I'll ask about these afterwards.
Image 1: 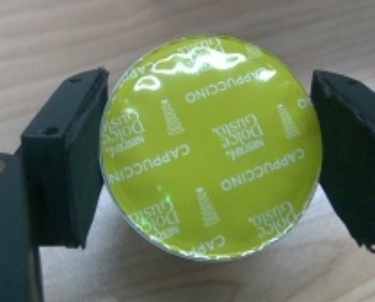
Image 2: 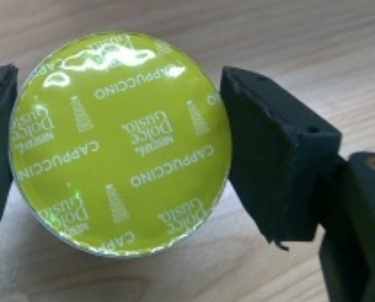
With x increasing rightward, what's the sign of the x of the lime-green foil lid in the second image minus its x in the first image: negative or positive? Negative.
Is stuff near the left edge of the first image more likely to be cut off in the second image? Yes.
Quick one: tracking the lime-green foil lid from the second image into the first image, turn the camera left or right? Right.
